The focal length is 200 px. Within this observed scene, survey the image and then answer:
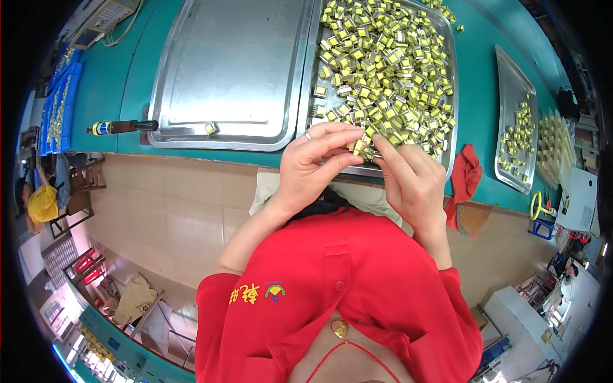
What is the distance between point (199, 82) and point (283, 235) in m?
0.30

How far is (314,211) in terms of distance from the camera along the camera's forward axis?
35.6 cm

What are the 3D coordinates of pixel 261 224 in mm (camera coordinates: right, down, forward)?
(-72, 43, 268)

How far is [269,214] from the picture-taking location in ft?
0.85

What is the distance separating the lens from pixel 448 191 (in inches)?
13.25

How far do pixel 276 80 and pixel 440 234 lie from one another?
34.8 centimetres

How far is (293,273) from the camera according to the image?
0.647ft

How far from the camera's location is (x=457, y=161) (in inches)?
12.33

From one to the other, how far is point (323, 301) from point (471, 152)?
0.40m

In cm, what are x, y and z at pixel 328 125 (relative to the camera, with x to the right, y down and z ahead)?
(1.8, -7.9, 21.6)

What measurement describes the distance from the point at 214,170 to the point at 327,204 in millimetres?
852

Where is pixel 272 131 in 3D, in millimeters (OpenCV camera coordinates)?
(-65, -101, 296)

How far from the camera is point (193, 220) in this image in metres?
1.09

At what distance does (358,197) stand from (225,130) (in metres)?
0.33

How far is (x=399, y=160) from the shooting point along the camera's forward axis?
0.20 metres

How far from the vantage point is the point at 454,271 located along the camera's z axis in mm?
272

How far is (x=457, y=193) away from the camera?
0.33m
